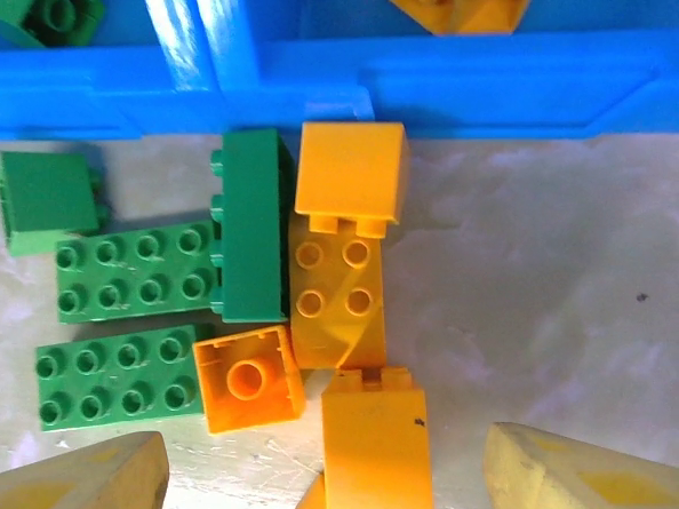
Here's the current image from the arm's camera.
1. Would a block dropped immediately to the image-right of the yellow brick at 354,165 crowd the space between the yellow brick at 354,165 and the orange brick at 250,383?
no
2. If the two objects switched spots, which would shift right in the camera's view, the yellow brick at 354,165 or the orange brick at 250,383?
the orange brick
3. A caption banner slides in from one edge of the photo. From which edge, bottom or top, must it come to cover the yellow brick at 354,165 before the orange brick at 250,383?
top
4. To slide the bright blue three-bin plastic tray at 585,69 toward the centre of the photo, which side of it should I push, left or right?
right
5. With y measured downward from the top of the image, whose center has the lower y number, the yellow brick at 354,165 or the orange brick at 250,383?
the yellow brick
